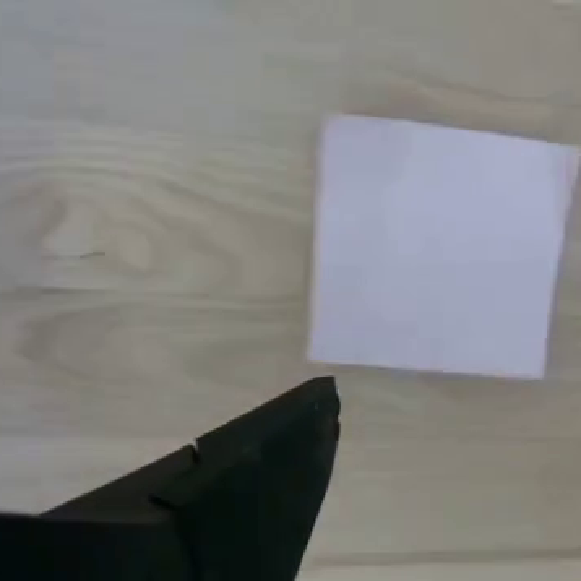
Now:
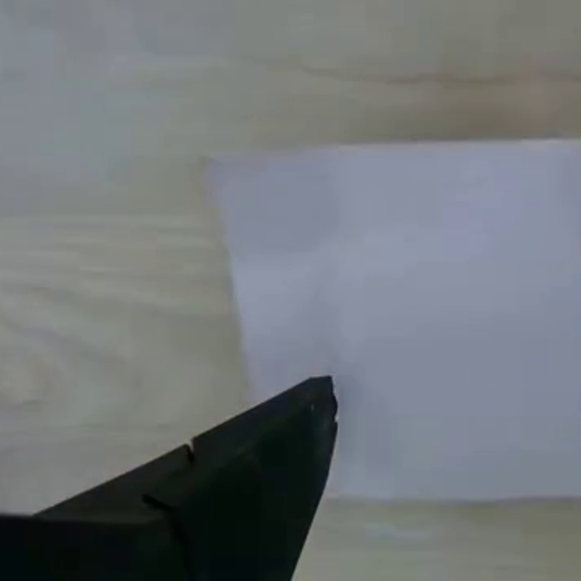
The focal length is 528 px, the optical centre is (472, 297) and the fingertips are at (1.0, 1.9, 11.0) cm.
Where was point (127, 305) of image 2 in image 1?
[239, 209]
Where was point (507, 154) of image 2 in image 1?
[512, 146]
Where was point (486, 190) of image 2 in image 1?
[495, 167]
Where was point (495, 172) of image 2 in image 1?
[503, 157]
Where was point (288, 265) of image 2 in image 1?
[360, 196]
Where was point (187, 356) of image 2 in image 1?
[272, 250]
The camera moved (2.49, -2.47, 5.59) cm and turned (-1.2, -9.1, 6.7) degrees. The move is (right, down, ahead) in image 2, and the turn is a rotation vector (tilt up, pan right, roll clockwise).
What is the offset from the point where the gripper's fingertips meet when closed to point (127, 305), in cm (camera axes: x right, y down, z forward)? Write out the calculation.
Match in image 1: (239, 209)
Lens distortion: small
Corrected for the turn = (239, 209) rotated by (1.2, 9.1, -6.7) degrees = (324, 224)
Parallax in x = 324 - 127 = 197 px
Pixels from centre = 324 - 472 = -148 px
Depth = (focal length * move right - pixels from centre * move ahead) / parallax = (528 * 2.49 - (-148) * 5.59) / 197 = (1314.72 - (-827.32)) / 197 = 2142.04 / 197 = 10.9 cm
Right of the camera = (x - centre x) * depth / focal length = (127 - 472) * 10.9 / 528 = -7.1 cm
Down from the camera = (y - centre y) * depth / focal length = (305 - 297) * 10.9 / 528 = 0.2 cm
From the fingertips = (right, down, depth) - fingertips = (-7.1, 0.2, 10.9) - (1.0, 1.9, 11.0) = (-8.1, -1.7, -0.1) cm
If I closed now, would that point be between the fingertips? no
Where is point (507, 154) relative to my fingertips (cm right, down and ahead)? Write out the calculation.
Match in image 1: (512, 146)
Lens distortion: small
Corrected for the turn = (512, 146) rotated by (1.2, 9.1, -6.7) degrees = (579, 122)
Parallax in x = 579 - 507 = 72 px
Pixels from centre = 579 - 472 = 107 px
Depth = (focal length * move right - pixels from centre * move ahead) / parallax = (528 * 2.49 - 107 * 5.59) / 72 = (1314.72 - 598.13) / 72 = 716.59 / 72 = 10.0 cm
Right of the camera = (x - centre x) * depth / focal length = (507 - 472) * 10.0 / 528 = 0.7 cm
Down from the camera = (y - centre y) * depth / focal length = (154 - 297) * 10.0 / 528 = -2.7 cm
From the fingertips = (right, down, depth) - fingertips = (0.7, -2.7, 10.0) - (1.0, 1.9, 11.0) = (-0.3, -4.6, -1.0) cm
If I closed now, would that point be between the fingertips? no
